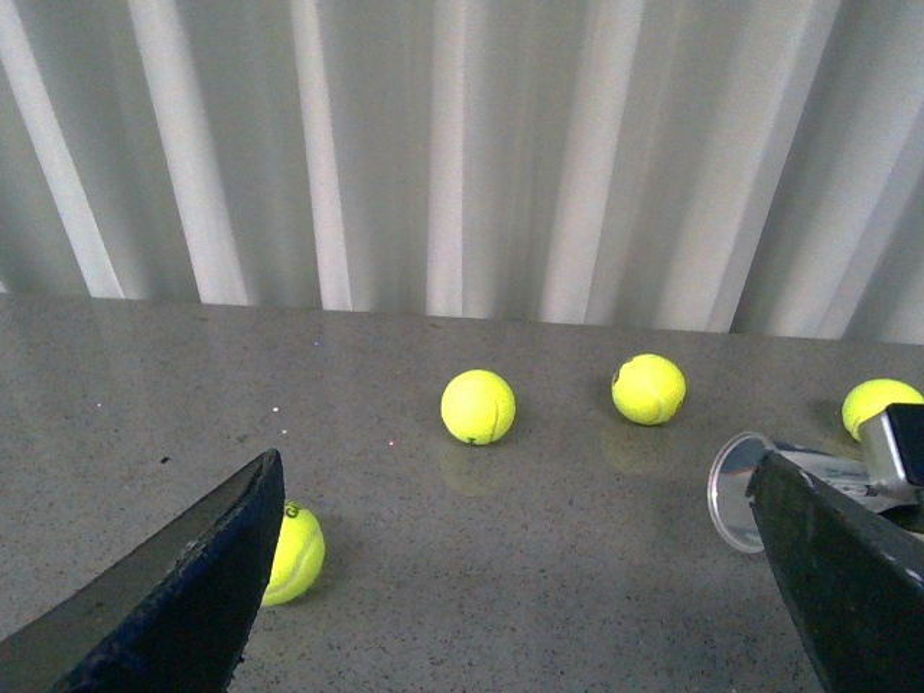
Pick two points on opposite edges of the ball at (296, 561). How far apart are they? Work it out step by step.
True size ≈ 5.7 cm
Edge pixels: (288, 600), (309, 510)
Size in pixels = √((309 − 288)² + (600 − 510)²) = 92 px
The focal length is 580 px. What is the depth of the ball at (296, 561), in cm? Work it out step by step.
Depth = focal length × true size / size in pixels = 580 × 5.7 / 92 = 35.9 cm
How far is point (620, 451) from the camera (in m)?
0.54
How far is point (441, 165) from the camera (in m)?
0.64
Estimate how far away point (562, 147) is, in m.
0.64
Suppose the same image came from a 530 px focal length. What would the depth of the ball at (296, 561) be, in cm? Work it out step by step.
Depth = focal length × true size / size in pixels = 530 × 5.7 / 92 = 32.8 cm
